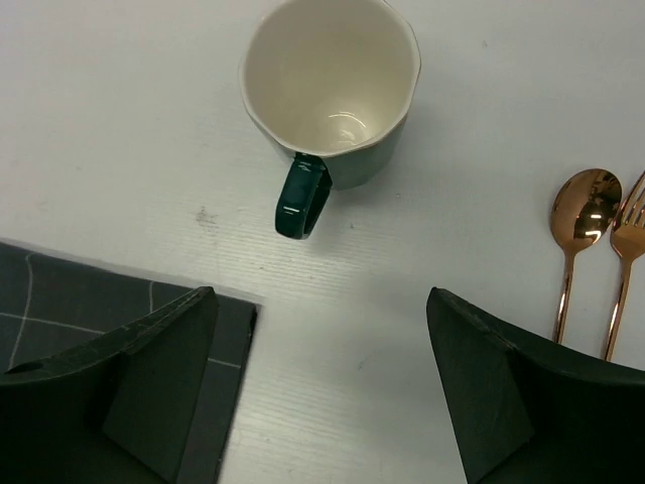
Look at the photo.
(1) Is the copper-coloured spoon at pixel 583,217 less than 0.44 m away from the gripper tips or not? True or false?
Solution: true
